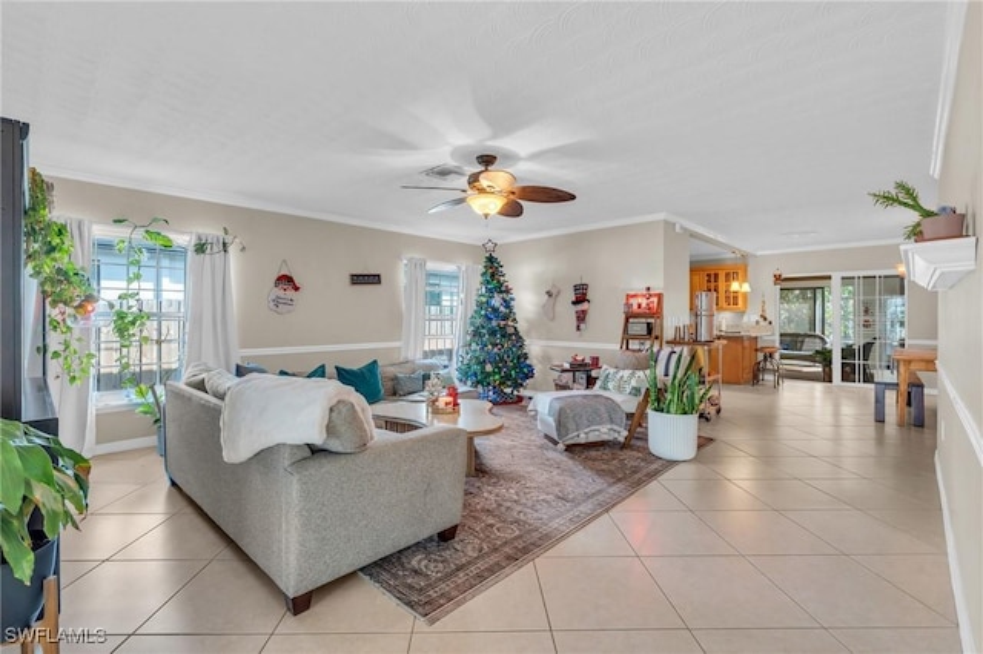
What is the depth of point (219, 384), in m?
2.768
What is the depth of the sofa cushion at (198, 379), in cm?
322.9
